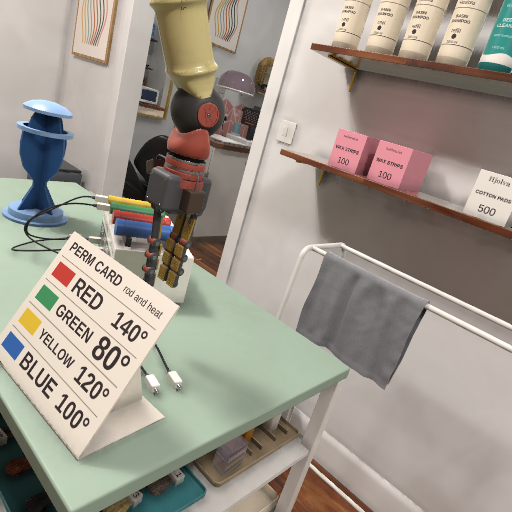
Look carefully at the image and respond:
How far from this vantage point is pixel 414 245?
145.4 cm

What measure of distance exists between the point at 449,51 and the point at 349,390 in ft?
3.877

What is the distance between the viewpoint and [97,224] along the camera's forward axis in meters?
1.326

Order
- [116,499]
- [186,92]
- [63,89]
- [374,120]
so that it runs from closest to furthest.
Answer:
[116,499] → [186,92] → [374,120] → [63,89]

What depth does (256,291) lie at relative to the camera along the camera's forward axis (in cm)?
193.7

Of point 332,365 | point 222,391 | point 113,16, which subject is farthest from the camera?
point 113,16

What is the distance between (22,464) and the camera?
73.8 cm

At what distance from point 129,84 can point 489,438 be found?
248.5 centimetres

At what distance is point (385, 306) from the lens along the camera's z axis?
1.036 m

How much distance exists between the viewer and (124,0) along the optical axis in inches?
97.17

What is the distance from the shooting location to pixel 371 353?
106.6 centimetres

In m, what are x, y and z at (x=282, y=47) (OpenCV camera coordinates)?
(0.107, -0.841, 1.745)

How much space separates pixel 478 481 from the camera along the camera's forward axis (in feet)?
4.481

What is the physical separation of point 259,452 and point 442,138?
3.551 feet

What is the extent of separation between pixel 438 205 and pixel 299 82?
2.738ft

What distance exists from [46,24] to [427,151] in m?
2.659

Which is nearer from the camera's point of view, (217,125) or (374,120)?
(217,125)

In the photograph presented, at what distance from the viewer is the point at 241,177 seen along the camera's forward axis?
3876 mm

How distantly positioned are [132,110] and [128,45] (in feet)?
1.181

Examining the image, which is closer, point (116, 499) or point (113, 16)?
point (116, 499)

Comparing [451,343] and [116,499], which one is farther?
[451,343]

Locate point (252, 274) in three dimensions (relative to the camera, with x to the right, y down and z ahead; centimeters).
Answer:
(-1.6, 8.3, 194.7)

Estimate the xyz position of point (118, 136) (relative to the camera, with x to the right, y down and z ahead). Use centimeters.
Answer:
(-84.3, -73.3, 265.4)
